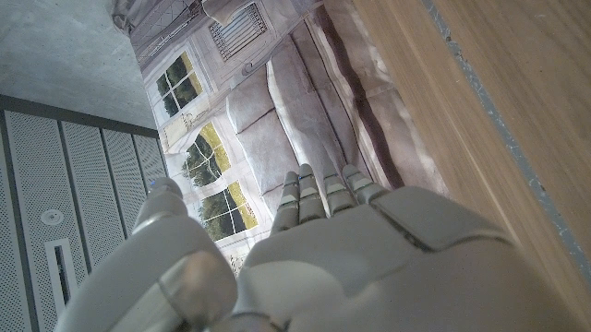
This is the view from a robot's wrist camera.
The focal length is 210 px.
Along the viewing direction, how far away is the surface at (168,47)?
In this image, the depth of the surface at (168,47) is roughly 0.83 metres.

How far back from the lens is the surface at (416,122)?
Along the camera's viewing axis, the surface at (416,122) is 0.50 metres out.

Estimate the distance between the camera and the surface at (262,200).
Measured from the camera, the surface at (262,200) is 0.61 metres away.

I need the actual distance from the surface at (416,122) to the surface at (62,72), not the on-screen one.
The surface at (416,122) and the surface at (62,72) sit about 1.60 metres from each other.

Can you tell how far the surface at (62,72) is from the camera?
The surface at (62,72) sits 1.05 metres from the camera.

